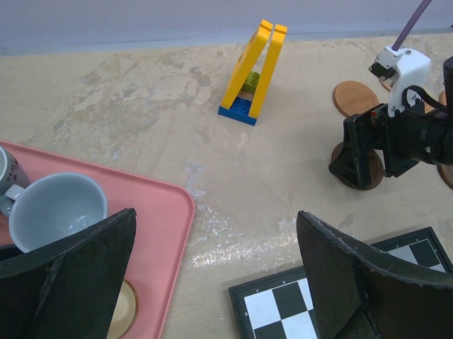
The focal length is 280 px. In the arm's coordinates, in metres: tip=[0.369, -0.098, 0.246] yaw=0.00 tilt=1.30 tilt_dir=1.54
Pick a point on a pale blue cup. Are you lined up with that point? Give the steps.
Pale blue cup: at (61, 204)
Spot straight below the gripper: (200, 269)
Offset right in the picture ≈ -0.159 m
Offset up in the picture ≈ 0.058 m
Picture right, in the arm's axes = (cos(yaw), sin(yaw)) = (cos(0.00), sin(0.00)) = (1.000, 0.000)
Picture up, in the arm's axes = (-sin(yaw), cos(yaw)) = (0.000, 1.000)
Move = offset right × picture right + offset up × picture up = -0.159 × (1.000, 0.000) + 0.058 × (0.000, 1.000) = (-0.159, 0.058) m
Goal = tip + move = (0.369, -0.098) + (-0.159, 0.058) = (0.210, -0.040) m
Length of the move = √((-0.159)² + 0.058²) = 0.169 m
Lined up (within 0.02 m)? 0.169 ≥ 0.02, so no
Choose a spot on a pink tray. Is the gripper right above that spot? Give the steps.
Pink tray: at (164, 206)
Spot straight below the gripper: (200, 269)
Offset right in the picture ≈ -0.054 m
Offset up in the picture ≈ 0.080 m
Picture right, in the arm's axes = (cos(yaw), sin(yaw)) = (cos(0.00), sin(0.00)) = (1.000, 0.000)
Picture up, in the arm's axes = (-sin(yaw), cos(yaw)) = (0.000, 1.000)
Move = offset right × picture right + offset up × picture up = -0.054 × (1.000, 0.000) + 0.080 × (0.000, 1.000) = (-0.054, 0.080) m
Goal = tip + move = (0.369, -0.098) + (-0.054, 0.080) = (0.315, -0.018) m
Length of the move = √((-0.054)² + 0.080²) = 0.097 m
Lined up (within 0.02 m)? 0.097 ≥ 0.02, so no
